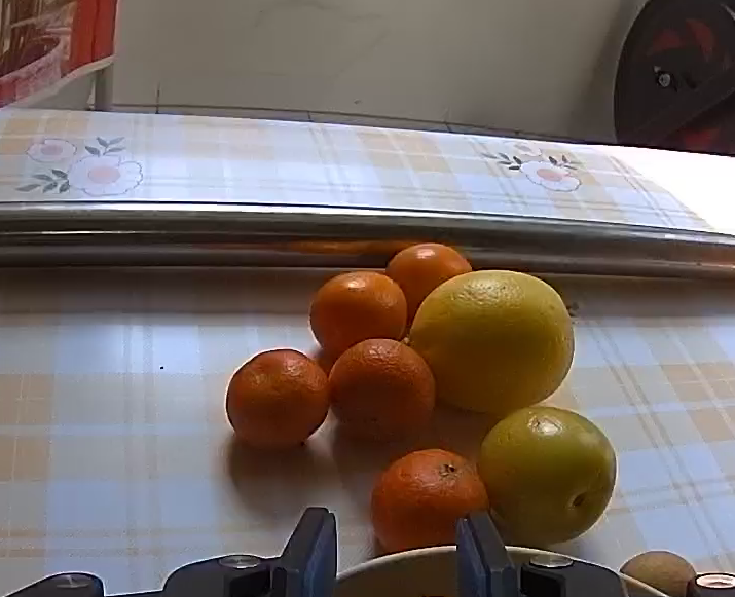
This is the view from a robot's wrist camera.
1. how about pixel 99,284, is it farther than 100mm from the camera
yes
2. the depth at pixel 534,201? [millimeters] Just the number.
440
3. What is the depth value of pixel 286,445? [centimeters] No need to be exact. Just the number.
26
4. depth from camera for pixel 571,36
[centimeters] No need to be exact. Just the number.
152
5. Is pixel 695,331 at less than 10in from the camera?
no
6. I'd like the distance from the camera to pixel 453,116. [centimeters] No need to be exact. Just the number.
160
